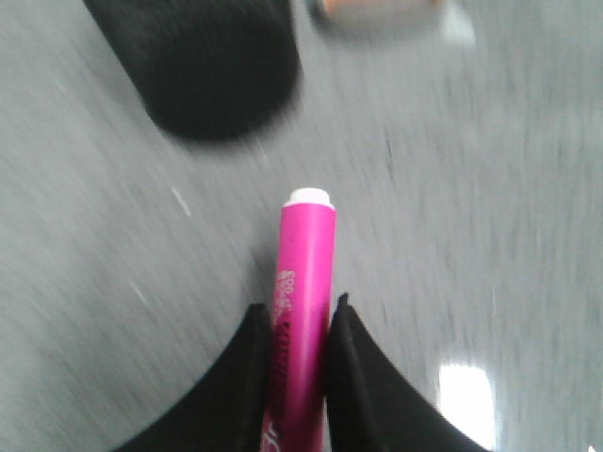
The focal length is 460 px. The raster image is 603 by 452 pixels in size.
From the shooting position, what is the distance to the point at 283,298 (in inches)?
4.37

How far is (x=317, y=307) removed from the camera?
0.109 metres

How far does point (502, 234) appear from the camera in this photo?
0.206m

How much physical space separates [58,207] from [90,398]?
8.9 centimetres

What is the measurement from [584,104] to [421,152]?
0.083 meters

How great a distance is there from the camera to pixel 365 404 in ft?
0.240

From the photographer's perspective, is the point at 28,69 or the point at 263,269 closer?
the point at 263,269

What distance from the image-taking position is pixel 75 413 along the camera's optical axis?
189 mm

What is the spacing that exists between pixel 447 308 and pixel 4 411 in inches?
7.37

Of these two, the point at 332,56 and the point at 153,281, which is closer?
the point at 153,281

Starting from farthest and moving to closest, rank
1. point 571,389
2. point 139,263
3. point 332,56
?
1. point 332,56
2. point 139,263
3. point 571,389

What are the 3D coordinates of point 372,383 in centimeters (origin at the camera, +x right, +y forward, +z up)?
(1.2, 7.9, -3.0)

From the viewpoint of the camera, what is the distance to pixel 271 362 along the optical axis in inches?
3.58

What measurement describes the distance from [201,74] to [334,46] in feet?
0.284

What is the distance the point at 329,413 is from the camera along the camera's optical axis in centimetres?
10.2

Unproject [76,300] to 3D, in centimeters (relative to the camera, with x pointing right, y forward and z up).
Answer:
(-9.9, 20.6, -4.1)

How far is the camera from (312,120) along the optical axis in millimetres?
230

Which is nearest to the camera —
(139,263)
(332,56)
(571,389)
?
(571,389)

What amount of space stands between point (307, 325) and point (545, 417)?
0.129m

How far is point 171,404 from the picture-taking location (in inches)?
7.43

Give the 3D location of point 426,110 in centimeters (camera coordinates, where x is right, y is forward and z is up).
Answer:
(6.1, 23.0, 4.8)

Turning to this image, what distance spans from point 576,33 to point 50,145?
27.3 cm

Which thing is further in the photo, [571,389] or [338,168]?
[338,168]
